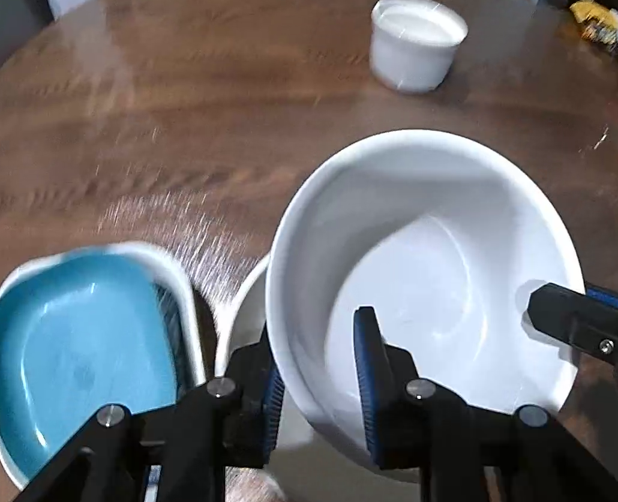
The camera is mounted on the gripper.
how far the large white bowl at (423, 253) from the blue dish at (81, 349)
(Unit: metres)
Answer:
Approximately 0.192 m.
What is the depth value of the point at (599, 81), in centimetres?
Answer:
Looks like 35.6 cm.
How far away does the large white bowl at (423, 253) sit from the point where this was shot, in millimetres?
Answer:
The large white bowl at (423, 253) sits about 159 mm away.
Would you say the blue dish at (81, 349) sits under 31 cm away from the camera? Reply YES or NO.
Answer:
YES
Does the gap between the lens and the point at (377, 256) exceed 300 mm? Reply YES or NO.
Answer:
NO
